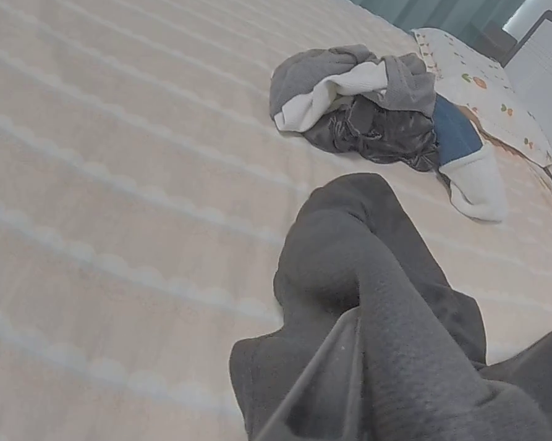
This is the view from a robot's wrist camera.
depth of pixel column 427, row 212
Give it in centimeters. 44.0 centimeters
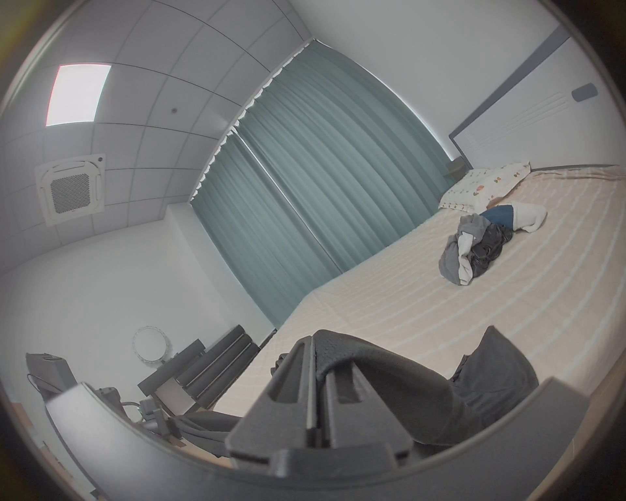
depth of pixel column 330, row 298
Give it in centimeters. 124.6 centimeters
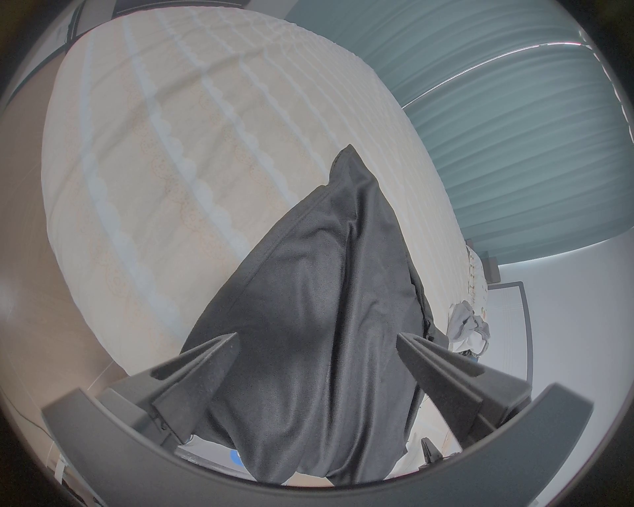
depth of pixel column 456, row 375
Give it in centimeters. 4.3 centimeters
